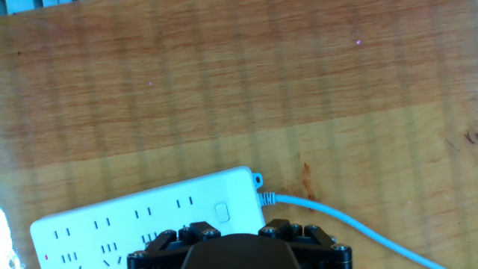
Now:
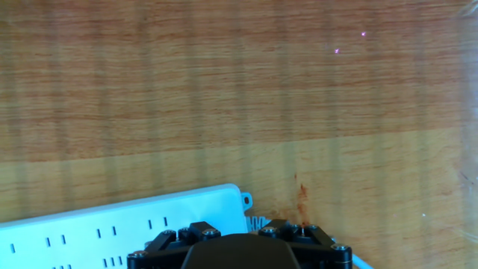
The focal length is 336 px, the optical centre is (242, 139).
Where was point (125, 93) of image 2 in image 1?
[149, 96]
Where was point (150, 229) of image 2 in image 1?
[178, 207]
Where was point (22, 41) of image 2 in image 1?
[61, 61]
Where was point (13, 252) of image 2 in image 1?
[68, 235]
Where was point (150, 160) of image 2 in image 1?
[173, 151]
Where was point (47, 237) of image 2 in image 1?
[94, 221]
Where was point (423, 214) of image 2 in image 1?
[416, 181]
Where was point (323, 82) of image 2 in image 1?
[316, 72]
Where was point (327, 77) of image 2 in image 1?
[318, 67]
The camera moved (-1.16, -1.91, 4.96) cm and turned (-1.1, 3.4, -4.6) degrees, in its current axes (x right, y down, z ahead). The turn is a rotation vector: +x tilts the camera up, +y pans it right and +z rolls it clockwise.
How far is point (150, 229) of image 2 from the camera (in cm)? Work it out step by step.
Same point in image 1: (178, 207)
Lens distortion: small
Corrected for the turn = (178, 207) rotated by (1.1, -3.4, 4.6) degrees = (152, 195)
Parallax in y = 195 − 229 = -34 px
Pixels from centre = 195 − 139 = 56 px
Depth = (focal length × move down − pixels from centre × move ahead) ÷ parallax = (336 × (-1.91) − 56 × 4.96) ÷ (-34) = (-641.76 − 277.76) ÷ (-34) = -919.52 ÷ (-34) = 27.0 cm
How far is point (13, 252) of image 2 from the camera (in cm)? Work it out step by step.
Same point in image 1: (68, 235)
Lens distortion: small
Corrected for the turn = (68, 235) rotated by (1.1, -3.4, 4.6) degrees = (36, 216)
Parallax in y = 216 − 252 = -36 px
Pixels from centre = 216 − 139 = 77 px
Depth = (focal length × move down − pixels from centre × move ahead) ÷ parallax = (336 × (-1.91) − 77 × 4.96) ÷ (-36) = (-641.76 − 381.92) ÷ (-36) = -1023.68 ÷ (-36) = 28.4 cm
